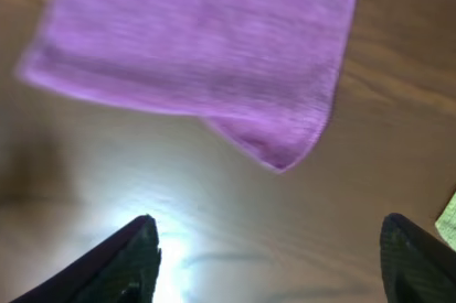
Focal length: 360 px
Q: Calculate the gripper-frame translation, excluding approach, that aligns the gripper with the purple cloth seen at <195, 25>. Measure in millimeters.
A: 71 mm left, 1 mm up
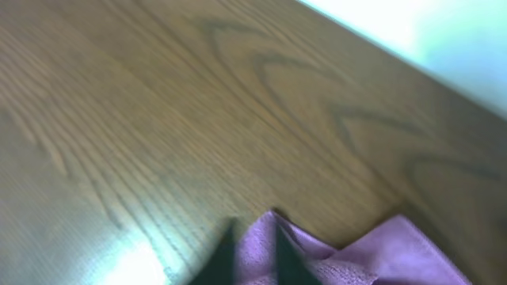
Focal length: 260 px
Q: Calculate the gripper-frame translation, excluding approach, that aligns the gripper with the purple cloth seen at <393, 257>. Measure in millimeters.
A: 131 mm right, 124 mm down
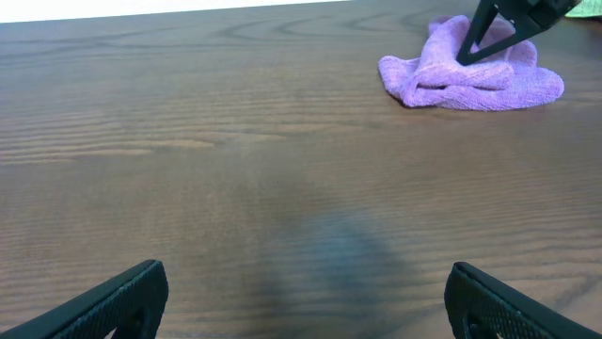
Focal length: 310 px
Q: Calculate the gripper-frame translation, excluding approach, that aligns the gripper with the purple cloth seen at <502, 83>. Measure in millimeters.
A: 221 mm right, 11 mm up
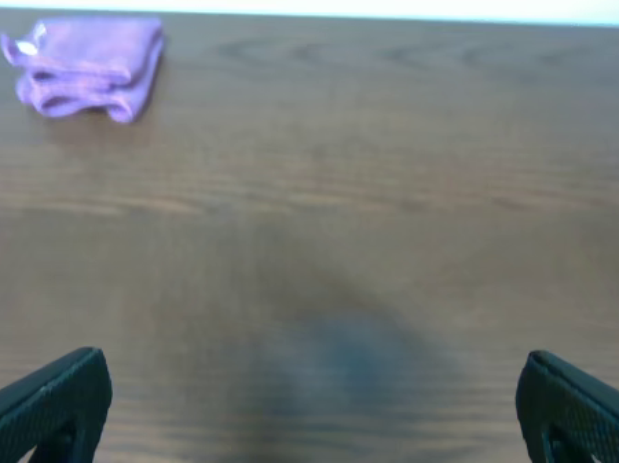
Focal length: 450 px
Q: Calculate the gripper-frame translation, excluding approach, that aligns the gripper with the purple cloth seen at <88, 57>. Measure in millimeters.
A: 206 mm left, 24 mm up
